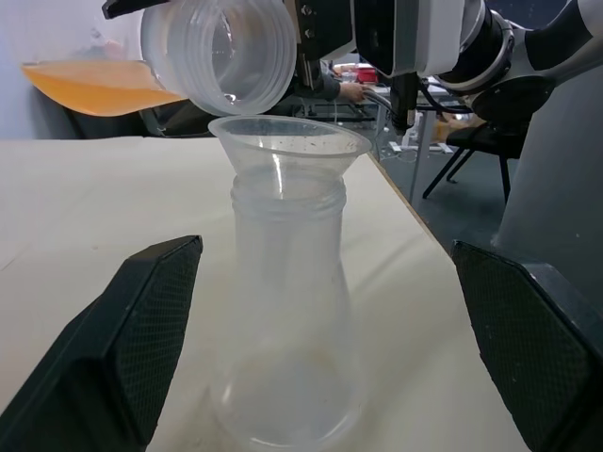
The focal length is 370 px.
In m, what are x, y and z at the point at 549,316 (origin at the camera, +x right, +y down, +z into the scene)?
(0.044, 0.016, 0.064)

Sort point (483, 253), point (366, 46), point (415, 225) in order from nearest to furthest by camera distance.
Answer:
point (483, 253) < point (366, 46) < point (415, 225)

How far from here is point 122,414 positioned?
0.200 feet

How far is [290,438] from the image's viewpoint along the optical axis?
7.01 inches

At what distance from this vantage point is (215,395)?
19.6 centimetres

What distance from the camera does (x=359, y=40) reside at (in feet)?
0.51

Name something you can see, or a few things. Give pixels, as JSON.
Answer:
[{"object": "bottle", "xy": [286, 319]}]

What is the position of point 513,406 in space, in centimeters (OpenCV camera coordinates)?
(4.3, 3.6, 7.4)

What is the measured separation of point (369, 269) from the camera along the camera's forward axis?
0.32 meters

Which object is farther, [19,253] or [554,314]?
[19,253]

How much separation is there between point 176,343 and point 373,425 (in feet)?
0.47

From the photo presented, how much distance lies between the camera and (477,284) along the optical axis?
89 millimetres

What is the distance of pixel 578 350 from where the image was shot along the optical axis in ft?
0.19

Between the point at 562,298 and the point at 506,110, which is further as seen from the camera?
the point at 506,110

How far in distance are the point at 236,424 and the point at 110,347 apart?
15.0 centimetres

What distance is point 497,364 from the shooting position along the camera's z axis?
7.8 centimetres

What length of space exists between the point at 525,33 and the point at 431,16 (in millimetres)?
234
